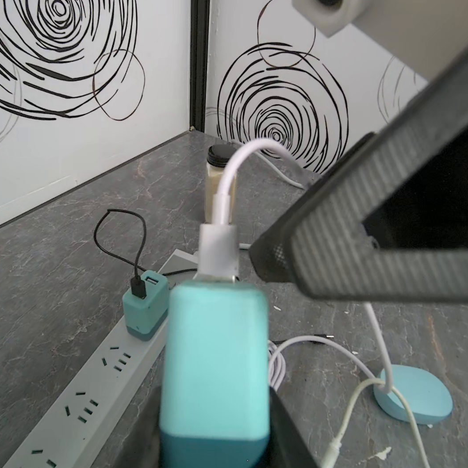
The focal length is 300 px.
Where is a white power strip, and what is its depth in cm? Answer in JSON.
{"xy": [51, 461], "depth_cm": 20.8}
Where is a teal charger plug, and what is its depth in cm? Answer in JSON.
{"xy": [145, 312], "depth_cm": 24.9}
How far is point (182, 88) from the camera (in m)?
0.690
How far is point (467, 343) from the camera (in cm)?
32.8
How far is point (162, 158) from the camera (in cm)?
61.2
